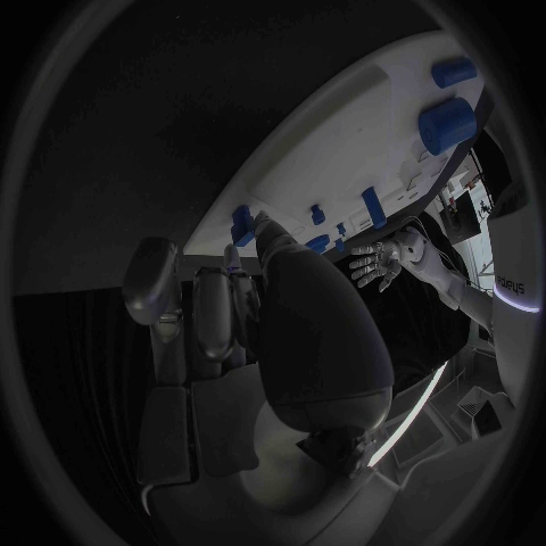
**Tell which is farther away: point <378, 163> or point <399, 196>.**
point <399, 196>

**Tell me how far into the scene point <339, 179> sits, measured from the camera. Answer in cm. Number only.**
11.6

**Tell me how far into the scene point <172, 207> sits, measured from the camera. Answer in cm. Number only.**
10.7

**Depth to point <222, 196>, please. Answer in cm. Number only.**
11.3

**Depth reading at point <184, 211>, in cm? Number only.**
11.7

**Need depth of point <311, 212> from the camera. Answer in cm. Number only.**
15.6

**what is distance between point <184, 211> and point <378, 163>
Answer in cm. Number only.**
17.9

